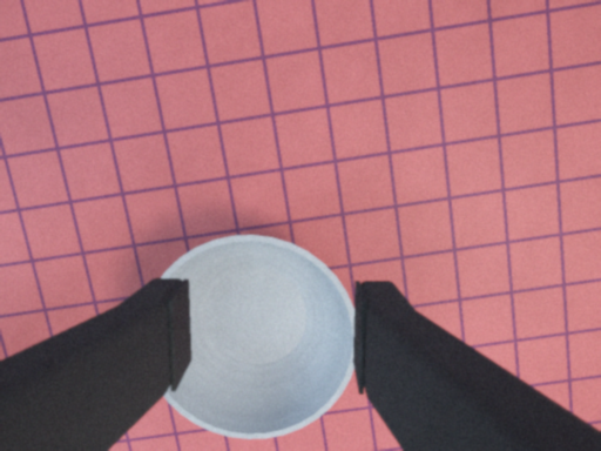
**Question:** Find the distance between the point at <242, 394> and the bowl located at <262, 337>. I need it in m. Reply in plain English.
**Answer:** Straight-line distance, the point at <242, 394> to the bowl located at <262, 337>: 0.033 m.

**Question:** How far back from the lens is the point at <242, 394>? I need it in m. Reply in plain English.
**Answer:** The distance between the camera and the point at <242, 394> comes out to 0.288 m.

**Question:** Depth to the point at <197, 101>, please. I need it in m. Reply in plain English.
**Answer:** Looking through the camera, the point at <197, 101> is about 0.274 m away.

